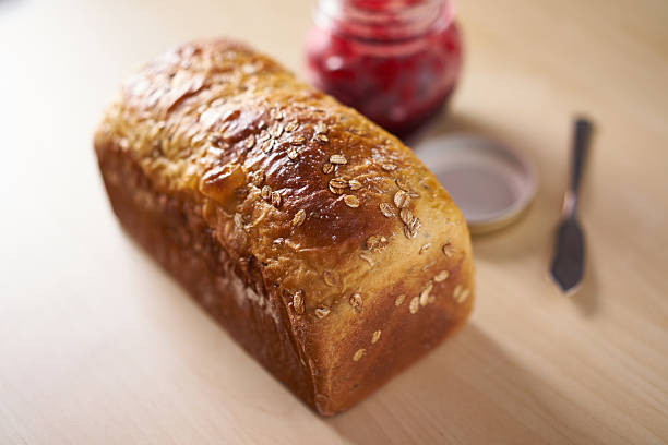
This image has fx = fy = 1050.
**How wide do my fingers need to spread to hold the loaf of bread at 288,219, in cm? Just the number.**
10.9

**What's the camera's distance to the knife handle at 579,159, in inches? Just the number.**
22.7

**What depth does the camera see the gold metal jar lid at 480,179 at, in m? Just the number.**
0.563

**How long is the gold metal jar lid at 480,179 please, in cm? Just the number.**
6.4

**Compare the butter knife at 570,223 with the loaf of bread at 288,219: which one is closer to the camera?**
loaf of bread

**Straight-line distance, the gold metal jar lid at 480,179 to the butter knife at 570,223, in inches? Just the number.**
2.1

